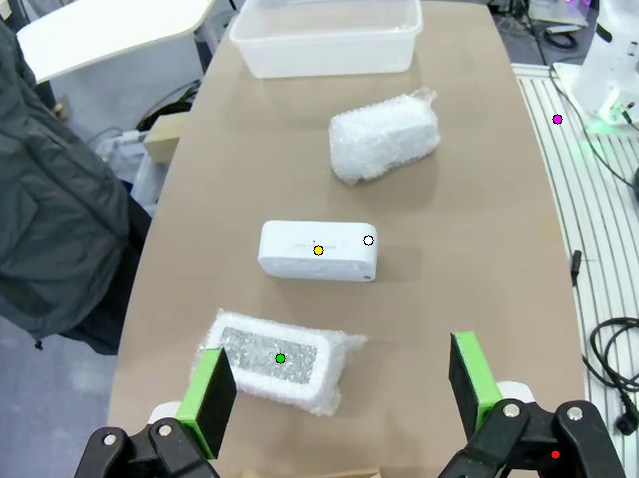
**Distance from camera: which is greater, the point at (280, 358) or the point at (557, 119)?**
The point at (557, 119) is further away.

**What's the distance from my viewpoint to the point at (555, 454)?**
Approximately 82 mm.

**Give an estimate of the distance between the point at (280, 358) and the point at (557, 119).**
~763 mm

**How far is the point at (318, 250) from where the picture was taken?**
The point at (318, 250) sits about 441 mm away.

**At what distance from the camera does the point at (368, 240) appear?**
Somewhere near 441 mm.

